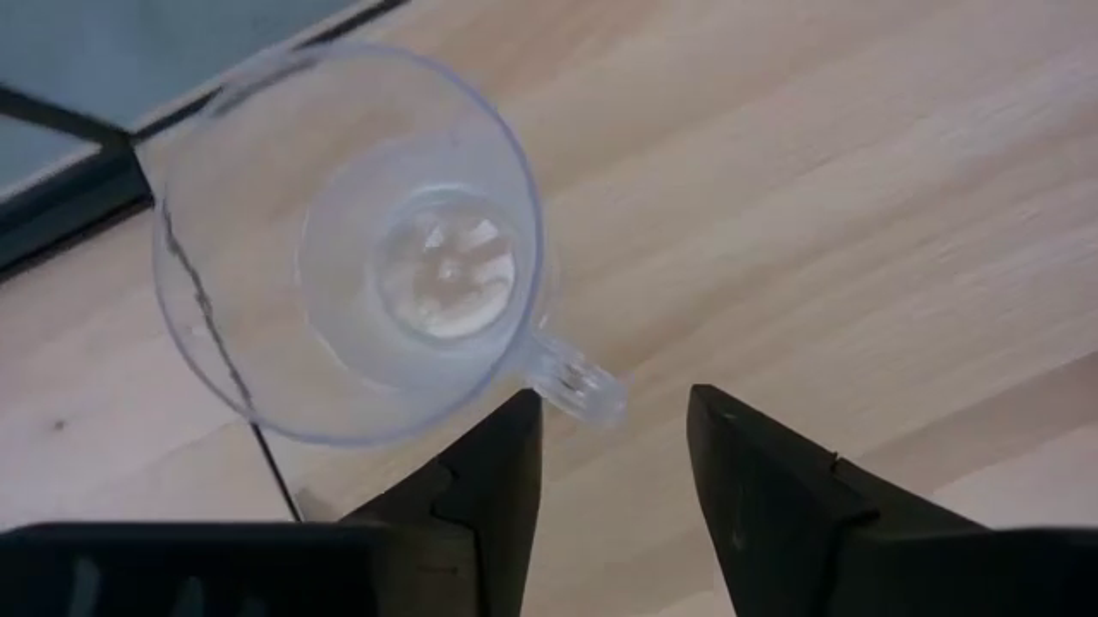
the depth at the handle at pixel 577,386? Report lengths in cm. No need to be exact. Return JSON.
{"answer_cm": 18}

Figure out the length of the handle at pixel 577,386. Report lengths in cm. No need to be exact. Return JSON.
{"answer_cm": 4}

